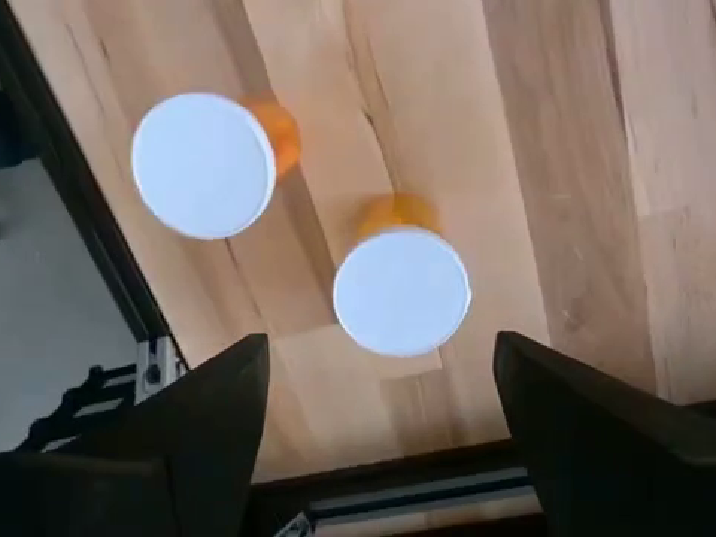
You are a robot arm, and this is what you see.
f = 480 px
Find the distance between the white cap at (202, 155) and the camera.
15.4 centimetres
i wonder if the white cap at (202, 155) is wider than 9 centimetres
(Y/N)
N
